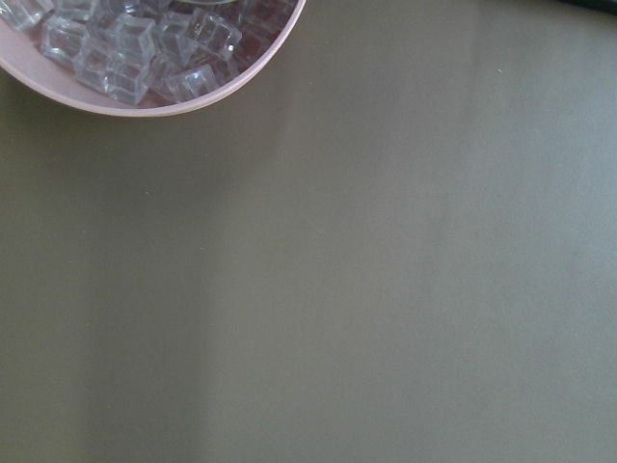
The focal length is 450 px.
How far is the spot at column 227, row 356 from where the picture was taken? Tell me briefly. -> The spot at column 227, row 356 sits about 0.340 meters away.
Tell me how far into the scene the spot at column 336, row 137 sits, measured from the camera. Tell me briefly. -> I'd estimate 0.339 meters.
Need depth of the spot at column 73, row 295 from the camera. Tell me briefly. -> About 0.330 meters.
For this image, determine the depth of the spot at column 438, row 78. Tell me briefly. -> Its depth is about 0.342 meters.
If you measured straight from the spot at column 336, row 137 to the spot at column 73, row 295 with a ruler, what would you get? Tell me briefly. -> Roughly 0.229 meters.
